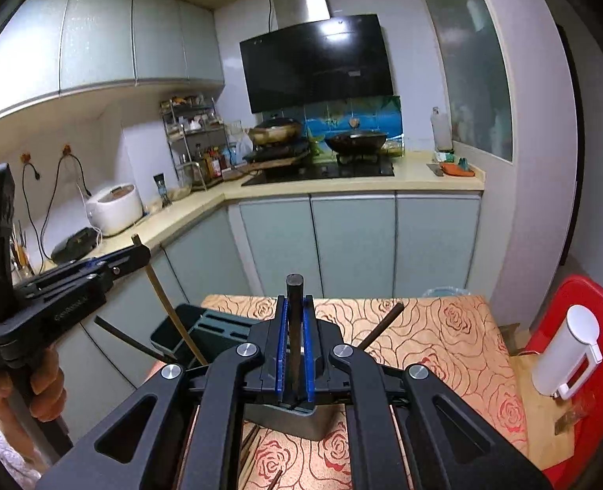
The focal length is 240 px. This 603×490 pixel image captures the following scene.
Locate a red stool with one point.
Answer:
(580, 302)

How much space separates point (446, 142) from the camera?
1.089 m

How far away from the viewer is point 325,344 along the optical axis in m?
0.085

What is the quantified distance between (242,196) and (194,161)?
43.8cm

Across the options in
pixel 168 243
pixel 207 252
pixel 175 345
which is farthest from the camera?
pixel 207 252

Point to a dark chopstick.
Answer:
[294, 341]

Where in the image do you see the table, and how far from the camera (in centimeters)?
[447, 333], 36.1 centimeters

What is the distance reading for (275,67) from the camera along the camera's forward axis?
1.131m

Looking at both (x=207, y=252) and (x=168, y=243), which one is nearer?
(x=168, y=243)

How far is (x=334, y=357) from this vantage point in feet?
0.244

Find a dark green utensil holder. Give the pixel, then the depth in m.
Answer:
[203,329], 0.251 m

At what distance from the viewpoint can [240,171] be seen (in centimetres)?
140.2

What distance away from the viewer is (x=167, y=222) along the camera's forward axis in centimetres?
87.5

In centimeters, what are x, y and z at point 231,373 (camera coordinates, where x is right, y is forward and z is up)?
(-2.1, 6.4, -3.9)

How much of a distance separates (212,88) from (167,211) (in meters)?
0.938

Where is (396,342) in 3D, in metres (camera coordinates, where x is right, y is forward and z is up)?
(0.166, 0.377, -0.169)

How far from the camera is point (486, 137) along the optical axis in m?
0.676

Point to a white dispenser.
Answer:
(568, 353)

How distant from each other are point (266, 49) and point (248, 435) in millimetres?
1649

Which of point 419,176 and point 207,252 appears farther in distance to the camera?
point 207,252

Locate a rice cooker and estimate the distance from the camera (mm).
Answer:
(114, 208), 826 mm

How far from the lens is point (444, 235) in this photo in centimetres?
91.8

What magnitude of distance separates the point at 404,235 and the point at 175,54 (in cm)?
154.0
